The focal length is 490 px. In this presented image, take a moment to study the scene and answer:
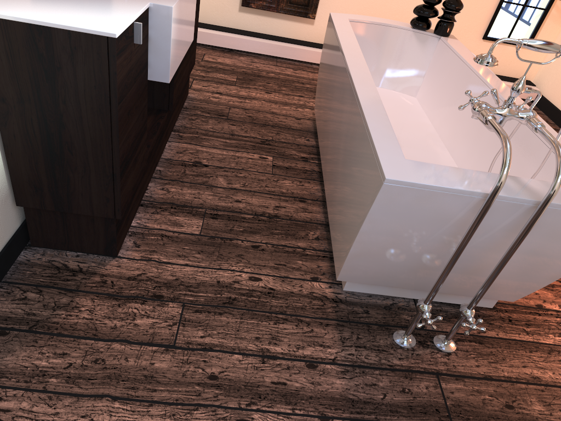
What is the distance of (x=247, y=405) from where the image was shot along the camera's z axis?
1.49 metres

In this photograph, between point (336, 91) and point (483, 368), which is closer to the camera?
point (483, 368)

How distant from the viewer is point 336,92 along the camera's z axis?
235cm

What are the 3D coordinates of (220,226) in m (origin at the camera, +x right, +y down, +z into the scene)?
(-0.27, -0.01, 2.16)

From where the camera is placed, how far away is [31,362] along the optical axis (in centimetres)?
147

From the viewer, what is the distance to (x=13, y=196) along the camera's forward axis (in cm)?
170

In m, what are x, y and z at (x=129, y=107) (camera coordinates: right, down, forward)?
(-0.50, -0.40, 1.60)

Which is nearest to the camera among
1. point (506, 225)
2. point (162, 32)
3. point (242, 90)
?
point (506, 225)

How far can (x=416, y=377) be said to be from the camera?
5.51 feet

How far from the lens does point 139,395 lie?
145cm

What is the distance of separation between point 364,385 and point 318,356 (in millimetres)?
182

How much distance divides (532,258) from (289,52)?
127 inches

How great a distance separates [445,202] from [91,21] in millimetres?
1132

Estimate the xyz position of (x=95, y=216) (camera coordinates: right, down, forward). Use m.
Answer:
(-0.67, -0.05, 1.75)

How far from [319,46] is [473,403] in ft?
11.6

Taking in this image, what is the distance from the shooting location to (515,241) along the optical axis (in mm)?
1458

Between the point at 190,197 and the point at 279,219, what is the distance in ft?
1.44

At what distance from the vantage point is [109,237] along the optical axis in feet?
5.98

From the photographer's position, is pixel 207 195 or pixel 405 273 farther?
pixel 207 195

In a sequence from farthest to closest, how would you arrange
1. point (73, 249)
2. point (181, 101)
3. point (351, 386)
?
point (181, 101)
point (73, 249)
point (351, 386)

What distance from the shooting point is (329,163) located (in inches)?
90.3

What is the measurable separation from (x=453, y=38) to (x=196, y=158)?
1.76m

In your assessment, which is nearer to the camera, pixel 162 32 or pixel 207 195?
pixel 162 32
